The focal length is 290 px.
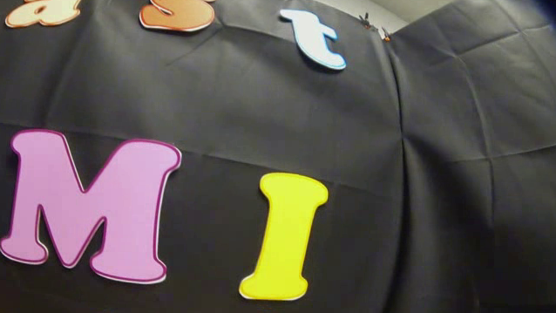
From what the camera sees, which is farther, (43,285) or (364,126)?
(364,126)

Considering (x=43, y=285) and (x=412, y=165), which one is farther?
(x=412, y=165)

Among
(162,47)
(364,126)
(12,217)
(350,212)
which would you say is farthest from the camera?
(364,126)

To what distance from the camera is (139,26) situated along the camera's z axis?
1.846 ft

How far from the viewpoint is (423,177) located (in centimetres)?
80.1

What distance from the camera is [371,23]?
1.07 m

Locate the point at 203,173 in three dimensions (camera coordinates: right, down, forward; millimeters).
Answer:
(-144, 38, 523)

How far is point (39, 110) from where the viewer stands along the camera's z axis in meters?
0.40

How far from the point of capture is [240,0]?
72.7 cm

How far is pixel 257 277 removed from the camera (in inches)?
20.37

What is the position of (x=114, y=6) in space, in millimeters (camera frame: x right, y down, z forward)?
(-383, -492, 555)

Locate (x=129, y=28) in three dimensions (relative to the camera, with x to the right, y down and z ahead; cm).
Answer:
(-32.8, -38.2, 55.0)

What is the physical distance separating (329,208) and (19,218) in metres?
0.67

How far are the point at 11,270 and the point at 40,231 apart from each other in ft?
0.43

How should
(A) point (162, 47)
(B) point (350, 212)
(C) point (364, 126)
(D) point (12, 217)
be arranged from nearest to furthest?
(D) point (12, 217) → (A) point (162, 47) → (B) point (350, 212) → (C) point (364, 126)

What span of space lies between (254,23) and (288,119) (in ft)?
1.11

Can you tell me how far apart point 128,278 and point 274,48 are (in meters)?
0.71

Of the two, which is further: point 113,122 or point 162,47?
point 162,47

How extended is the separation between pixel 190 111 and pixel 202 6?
395 millimetres

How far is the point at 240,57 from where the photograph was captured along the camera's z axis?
64.6 cm

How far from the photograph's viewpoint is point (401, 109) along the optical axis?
34.47 inches

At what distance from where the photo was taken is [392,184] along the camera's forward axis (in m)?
0.76

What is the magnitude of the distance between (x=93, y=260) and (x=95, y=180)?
0.18m
